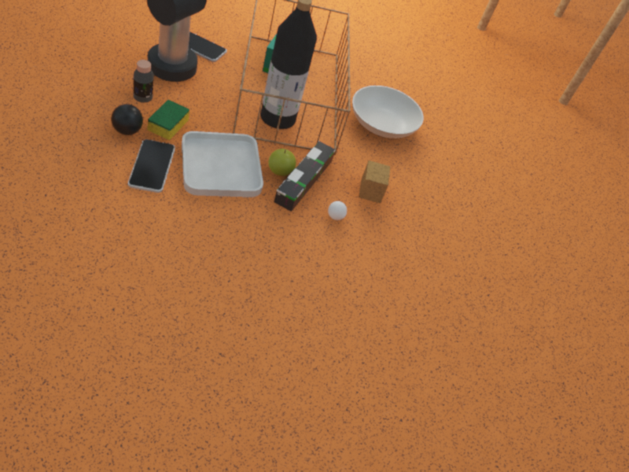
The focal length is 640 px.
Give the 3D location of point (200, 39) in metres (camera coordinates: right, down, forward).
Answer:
(-0.296, -0.511, 1.671)

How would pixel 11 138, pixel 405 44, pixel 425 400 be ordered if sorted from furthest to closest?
pixel 405 44, pixel 11 138, pixel 425 400

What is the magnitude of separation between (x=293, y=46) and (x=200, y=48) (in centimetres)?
39.1

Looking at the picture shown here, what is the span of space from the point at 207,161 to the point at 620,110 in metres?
1.29

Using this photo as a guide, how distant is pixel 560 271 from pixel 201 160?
2.721 ft

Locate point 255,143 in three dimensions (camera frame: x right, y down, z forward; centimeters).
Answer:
(-13.2, -20.8, 144.4)

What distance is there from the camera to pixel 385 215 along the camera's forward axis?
1416 millimetres

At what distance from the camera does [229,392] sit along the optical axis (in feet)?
3.49

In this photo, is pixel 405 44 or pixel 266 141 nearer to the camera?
pixel 266 141

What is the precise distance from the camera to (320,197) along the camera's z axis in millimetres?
1406

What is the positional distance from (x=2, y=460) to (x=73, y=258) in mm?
373

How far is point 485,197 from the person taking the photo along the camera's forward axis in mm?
1530

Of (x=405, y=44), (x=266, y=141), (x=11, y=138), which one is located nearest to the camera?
(x=11, y=138)

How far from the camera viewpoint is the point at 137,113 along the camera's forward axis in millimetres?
1362

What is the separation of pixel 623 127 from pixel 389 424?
1.27 meters

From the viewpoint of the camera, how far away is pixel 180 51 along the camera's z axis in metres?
1.51

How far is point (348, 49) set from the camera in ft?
5.14

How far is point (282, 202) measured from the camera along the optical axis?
1.35m

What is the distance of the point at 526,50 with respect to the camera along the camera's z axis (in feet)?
6.68

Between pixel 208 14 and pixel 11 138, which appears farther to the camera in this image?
pixel 208 14

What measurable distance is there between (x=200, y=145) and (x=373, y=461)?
0.77m

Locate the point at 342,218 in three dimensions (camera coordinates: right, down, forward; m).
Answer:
(0.059, -0.037, 1.358)

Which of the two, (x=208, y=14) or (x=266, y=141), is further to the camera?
(x=208, y=14)
